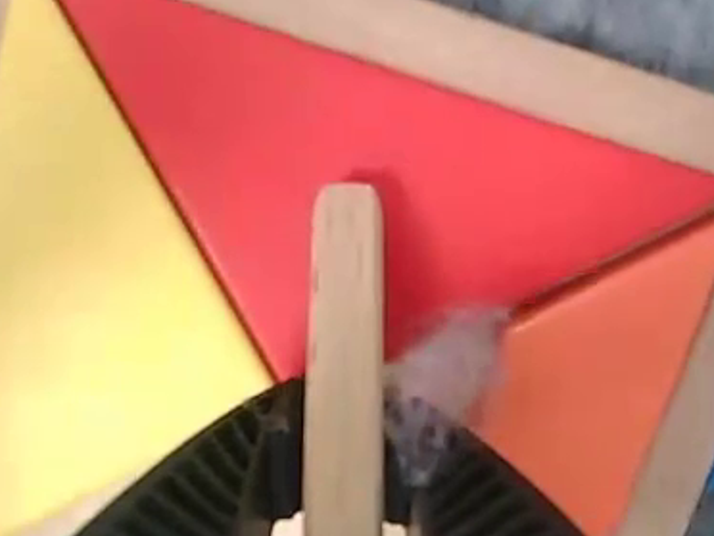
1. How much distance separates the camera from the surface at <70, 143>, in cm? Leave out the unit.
12.1
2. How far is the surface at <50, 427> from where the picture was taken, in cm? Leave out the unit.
13.0
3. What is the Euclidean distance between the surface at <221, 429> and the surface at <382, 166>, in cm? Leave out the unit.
4.1
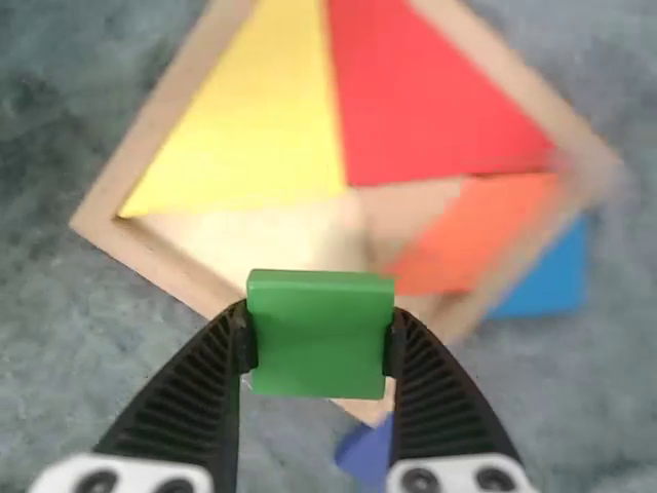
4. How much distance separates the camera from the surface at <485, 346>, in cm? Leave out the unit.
16.9
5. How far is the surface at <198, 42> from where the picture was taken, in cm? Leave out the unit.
12.7
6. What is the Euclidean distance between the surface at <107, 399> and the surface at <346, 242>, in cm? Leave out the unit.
10.3
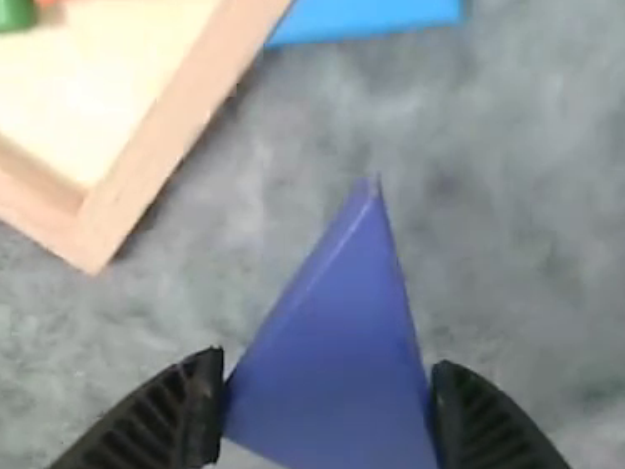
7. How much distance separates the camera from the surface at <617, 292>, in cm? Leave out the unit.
16.3
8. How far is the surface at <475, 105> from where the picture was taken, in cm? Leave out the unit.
14.7
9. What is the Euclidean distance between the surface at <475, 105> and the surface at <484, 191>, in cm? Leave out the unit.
1.8
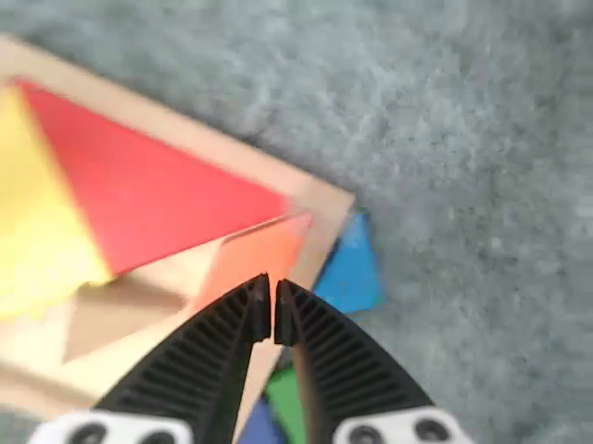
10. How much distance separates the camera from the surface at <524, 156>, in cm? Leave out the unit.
15.0
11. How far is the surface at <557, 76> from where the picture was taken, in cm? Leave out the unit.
14.5
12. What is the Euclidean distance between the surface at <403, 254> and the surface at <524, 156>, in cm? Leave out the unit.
5.5
